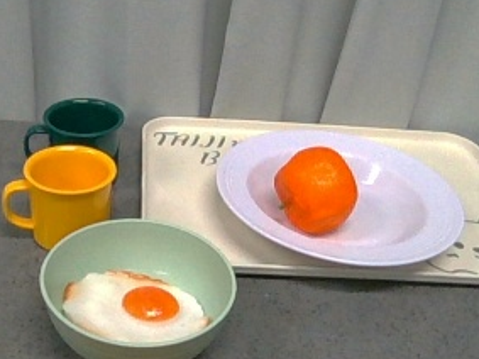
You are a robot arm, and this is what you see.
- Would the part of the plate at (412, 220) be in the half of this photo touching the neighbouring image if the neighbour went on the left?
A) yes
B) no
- B
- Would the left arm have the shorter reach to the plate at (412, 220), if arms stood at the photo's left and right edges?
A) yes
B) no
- B
